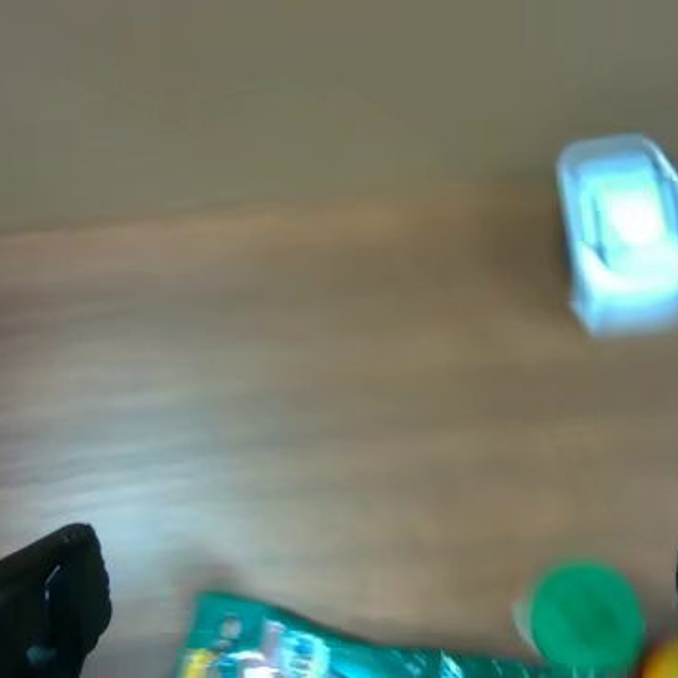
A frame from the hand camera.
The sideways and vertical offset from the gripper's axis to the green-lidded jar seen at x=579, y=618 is 10.5cm right and 23.6cm down.
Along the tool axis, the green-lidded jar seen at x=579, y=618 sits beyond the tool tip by 18.2cm.
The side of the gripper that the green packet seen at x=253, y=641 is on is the left.
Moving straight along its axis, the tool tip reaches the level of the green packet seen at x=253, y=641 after 22.1cm.
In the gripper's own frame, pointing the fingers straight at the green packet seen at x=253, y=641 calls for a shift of 10.6cm left and 30.8cm down.
